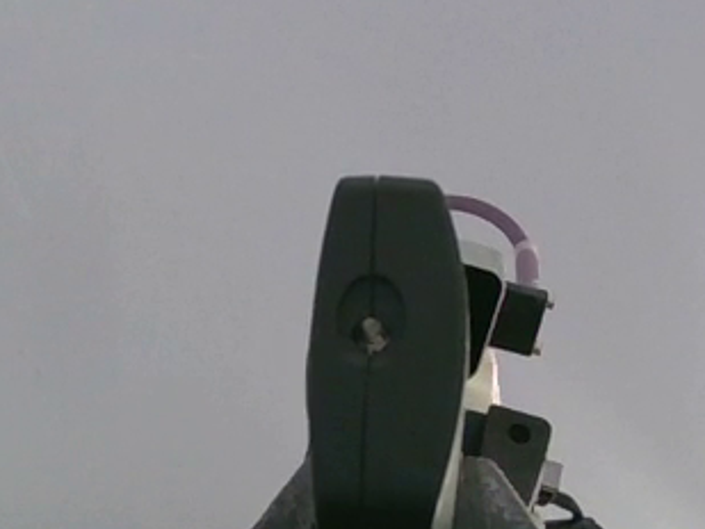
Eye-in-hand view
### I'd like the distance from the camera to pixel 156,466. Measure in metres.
0.831 metres.

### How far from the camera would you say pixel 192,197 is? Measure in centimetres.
79.4 centimetres.

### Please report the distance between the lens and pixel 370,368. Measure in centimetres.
8.4 centimetres.

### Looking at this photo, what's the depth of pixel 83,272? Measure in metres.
0.792 metres.

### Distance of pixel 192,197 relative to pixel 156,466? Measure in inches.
9.0 inches.

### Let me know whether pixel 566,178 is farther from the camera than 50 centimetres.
Yep.

